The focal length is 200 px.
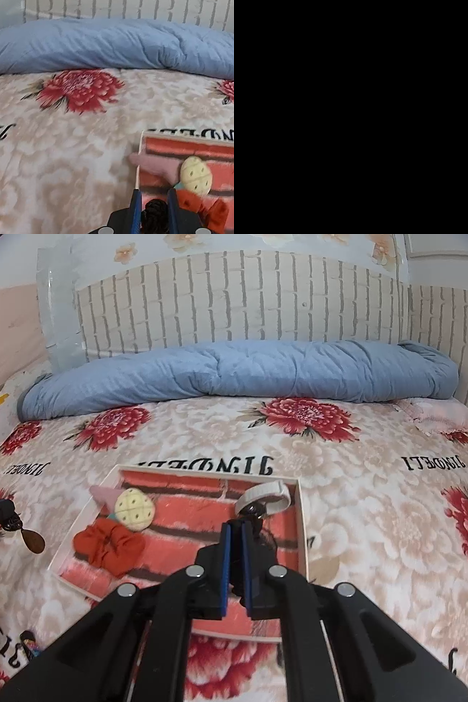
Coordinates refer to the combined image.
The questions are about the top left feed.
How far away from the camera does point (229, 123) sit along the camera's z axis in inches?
16.92

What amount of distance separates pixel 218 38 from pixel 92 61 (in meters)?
0.518

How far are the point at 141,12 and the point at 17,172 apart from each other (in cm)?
96.0

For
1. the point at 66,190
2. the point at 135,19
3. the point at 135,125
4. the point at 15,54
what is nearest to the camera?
the point at 66,190

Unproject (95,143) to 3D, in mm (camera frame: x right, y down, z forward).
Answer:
(-42, 50, 373)

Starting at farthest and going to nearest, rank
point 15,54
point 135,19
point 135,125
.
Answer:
point 135,19 → point 15,54 → point 135,125

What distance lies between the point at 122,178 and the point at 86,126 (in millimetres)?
155

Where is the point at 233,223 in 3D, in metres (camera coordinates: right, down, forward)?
(0.168, 0.156, 0.224)

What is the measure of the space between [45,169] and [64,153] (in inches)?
1.88

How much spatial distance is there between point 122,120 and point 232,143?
23.7 centimetres

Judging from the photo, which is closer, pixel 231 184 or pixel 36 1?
pixel 231 184

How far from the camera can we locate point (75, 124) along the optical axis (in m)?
0.424

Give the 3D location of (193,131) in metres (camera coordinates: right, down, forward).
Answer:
(0.165, 0.030, 0.407)

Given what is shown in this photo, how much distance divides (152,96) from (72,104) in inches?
8.22

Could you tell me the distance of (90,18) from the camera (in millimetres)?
926

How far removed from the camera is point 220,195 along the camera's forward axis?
26.8cm

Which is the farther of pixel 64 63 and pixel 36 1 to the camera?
pixel 36 1

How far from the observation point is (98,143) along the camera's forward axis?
0.373 m

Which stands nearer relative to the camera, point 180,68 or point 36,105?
point 36,105

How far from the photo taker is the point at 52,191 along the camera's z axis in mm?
282

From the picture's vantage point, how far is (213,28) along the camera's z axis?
37.87 inches

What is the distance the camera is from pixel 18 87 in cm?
59.4

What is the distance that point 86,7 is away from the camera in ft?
3.098
